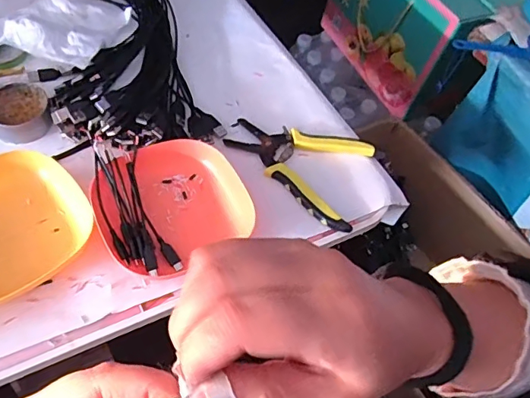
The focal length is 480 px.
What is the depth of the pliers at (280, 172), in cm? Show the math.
Edge pixels: (232, 124), (351, 230)
Physical size across the view: about 17.1 cm
Apparent size = sqrt((351 - 232)^2 + (230 - 124)^2) = 159 px
Depth = focal length * physical size / apparent size = 480 * 17.1 / 159 = 51.6 cm
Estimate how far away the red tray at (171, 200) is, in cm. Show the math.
Edge pixels: (103, 242), (235, 169)
Physical size across the view: about 14.3 cm
Apparent size = sqrt((235 - 103)^2 + (242 - 169)^2) = 151 px
Depth = focal length * physical size / apparent size = 480 * 14.3 / 151 = 45.5 cm
